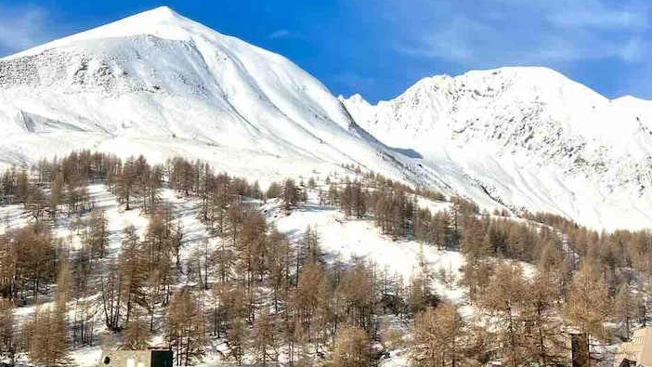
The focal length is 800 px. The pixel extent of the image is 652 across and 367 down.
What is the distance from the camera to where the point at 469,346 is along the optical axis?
33026 mm

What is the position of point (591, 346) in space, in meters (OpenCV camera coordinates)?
(10.06, 6.19, 29.35)

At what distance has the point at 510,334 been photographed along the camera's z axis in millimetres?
28566

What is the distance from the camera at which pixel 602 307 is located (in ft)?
93.5

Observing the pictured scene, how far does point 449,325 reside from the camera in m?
33.7

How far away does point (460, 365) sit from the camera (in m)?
32.7

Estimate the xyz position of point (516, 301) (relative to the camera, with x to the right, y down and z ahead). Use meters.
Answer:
(7.67, 4.76, 31.42)

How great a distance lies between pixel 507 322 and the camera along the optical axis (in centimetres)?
2922

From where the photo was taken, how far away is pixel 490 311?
3291cm

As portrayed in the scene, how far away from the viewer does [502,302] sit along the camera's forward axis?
32083 millimetres

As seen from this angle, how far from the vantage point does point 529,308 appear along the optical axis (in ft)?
96.4

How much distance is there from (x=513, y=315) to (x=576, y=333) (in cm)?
272

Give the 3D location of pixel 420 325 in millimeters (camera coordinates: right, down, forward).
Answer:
(4218, 6375, 35279)
